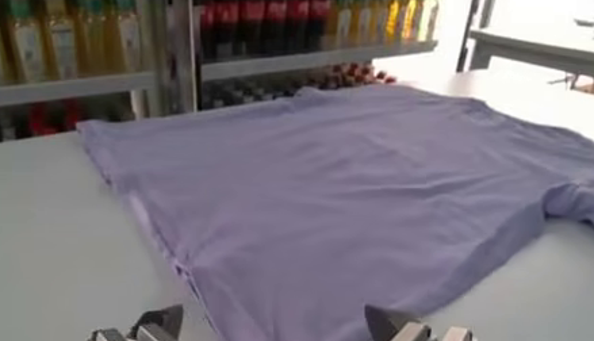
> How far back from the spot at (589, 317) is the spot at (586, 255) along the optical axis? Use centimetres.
6.6 cm
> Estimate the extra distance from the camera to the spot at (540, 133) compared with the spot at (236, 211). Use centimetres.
23.9 cm
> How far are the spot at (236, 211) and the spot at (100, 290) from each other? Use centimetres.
13.5 cm
